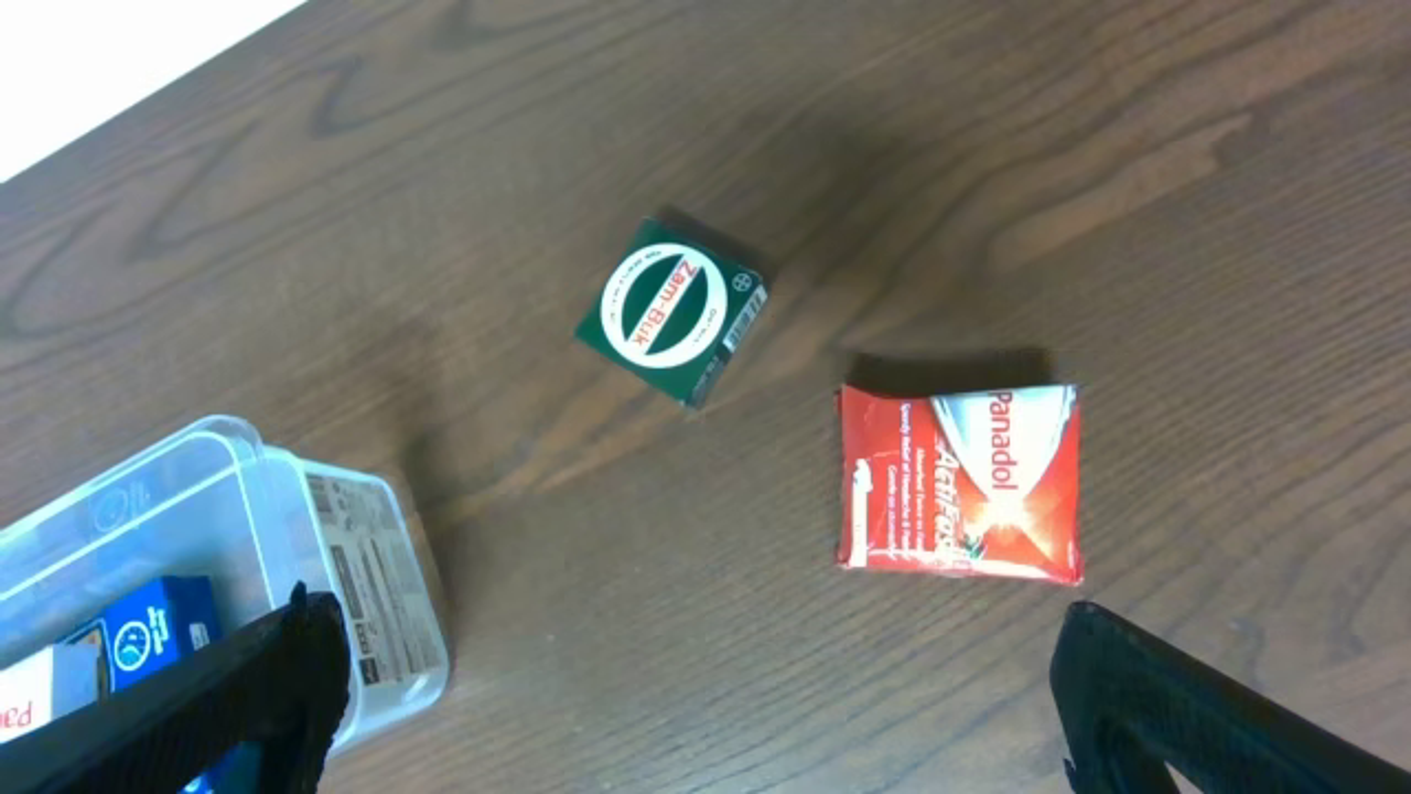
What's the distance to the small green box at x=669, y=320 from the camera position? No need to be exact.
approximately 30 cm

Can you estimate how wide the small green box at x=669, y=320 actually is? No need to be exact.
approximately 6 cm

